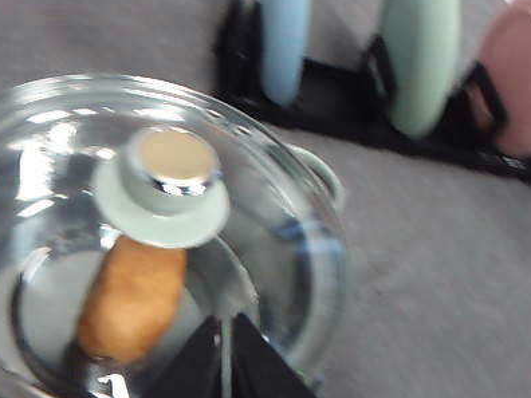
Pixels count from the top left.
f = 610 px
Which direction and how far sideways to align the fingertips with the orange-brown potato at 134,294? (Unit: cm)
left 5 cm
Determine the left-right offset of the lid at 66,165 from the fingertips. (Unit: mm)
left 110 mm
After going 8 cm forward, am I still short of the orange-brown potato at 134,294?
yes
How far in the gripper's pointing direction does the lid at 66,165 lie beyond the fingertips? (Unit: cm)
~29 cm
